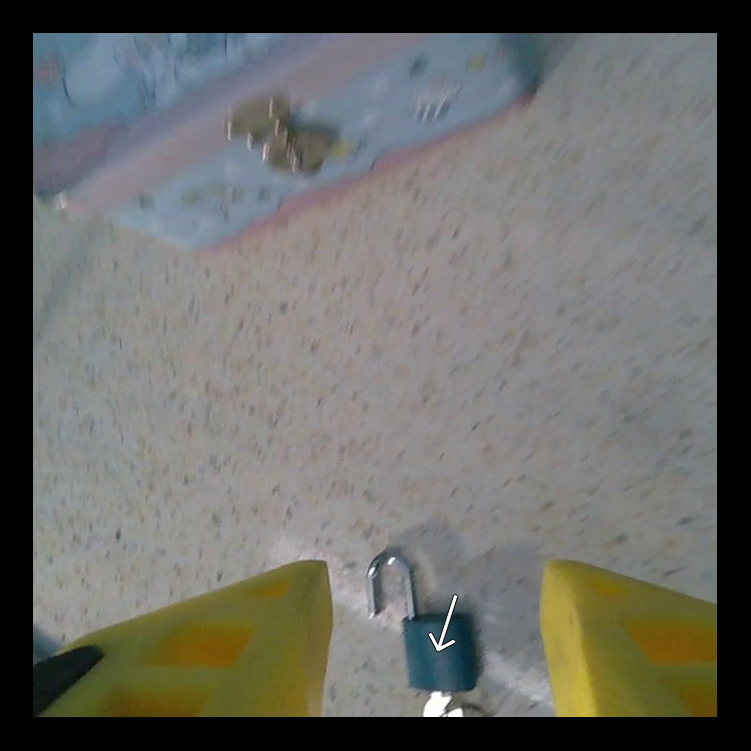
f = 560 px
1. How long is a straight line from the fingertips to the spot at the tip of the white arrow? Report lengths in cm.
11.6
